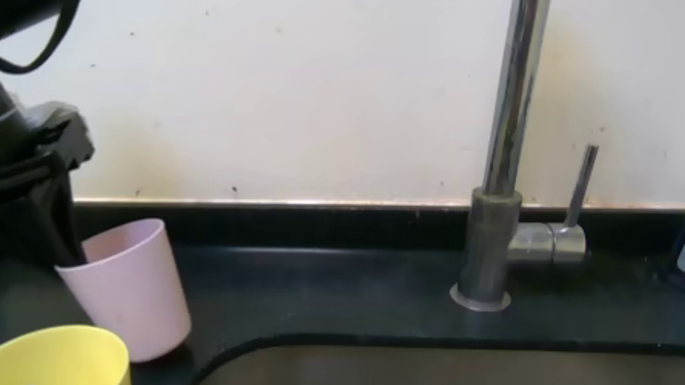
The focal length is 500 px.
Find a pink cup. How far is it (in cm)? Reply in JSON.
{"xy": [125, 286], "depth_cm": 30.9}
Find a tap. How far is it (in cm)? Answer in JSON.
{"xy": [504, 240], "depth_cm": 38.4}
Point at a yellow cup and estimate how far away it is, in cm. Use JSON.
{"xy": [68, 359], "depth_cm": 27.1}
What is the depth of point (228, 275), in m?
0.46
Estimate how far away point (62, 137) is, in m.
0.28
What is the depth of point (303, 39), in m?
0.44
